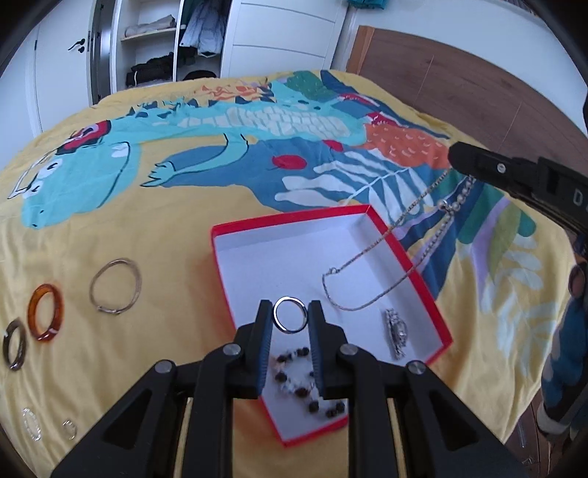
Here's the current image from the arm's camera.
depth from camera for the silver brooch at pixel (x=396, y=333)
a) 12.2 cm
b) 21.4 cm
b) 21.4 cm

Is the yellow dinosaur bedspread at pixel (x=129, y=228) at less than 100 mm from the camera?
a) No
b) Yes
a) No

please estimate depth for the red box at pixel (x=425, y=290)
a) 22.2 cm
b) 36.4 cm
a) 22.2 cm

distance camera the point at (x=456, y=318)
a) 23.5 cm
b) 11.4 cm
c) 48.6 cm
a) 23.5 cm

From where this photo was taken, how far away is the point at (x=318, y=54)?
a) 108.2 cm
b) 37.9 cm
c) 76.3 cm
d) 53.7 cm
a) 108.2 cm

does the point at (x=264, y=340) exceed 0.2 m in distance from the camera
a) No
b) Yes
a) No

